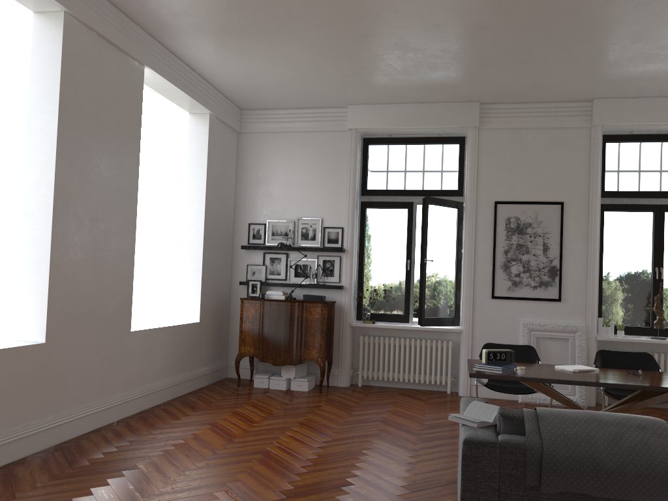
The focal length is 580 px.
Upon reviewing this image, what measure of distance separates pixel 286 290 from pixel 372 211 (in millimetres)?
1710

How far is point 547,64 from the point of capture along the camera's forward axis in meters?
6.45

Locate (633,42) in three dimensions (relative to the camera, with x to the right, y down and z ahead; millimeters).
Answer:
(3008, -2212, 5805)

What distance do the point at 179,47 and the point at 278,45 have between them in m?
1.12

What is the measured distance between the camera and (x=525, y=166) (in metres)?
7.79

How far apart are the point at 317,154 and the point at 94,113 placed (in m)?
3.68

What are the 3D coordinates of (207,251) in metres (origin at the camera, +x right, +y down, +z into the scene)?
(-1.70, -0.16, 7.78)

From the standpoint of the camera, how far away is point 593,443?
3076 millimetres

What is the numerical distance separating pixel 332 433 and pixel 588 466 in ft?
9.85

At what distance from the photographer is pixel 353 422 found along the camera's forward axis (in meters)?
6.12

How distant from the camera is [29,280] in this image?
15.8 feet

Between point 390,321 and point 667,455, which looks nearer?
point 667,455

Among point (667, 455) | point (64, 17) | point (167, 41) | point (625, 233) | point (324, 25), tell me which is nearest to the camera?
point (667, 455)

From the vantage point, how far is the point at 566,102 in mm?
7685

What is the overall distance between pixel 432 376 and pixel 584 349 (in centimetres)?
201

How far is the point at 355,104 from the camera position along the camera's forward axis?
26.8 ft

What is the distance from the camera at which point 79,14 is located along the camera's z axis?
4977 millimetres

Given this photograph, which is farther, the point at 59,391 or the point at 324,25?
the point at 324,25

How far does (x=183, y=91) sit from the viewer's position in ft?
22.5

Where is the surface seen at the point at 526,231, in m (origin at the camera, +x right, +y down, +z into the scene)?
(2.58, -0.42, 7.75)

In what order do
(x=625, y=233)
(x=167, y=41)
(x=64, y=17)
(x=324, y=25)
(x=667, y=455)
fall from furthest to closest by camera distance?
(x=625, y=233), (x=167, y=41), (x=324, y=25), (x=64, y=17), (x=667, y=455)

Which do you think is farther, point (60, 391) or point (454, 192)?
point (454, 192)

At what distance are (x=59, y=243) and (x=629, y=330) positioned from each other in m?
6.92
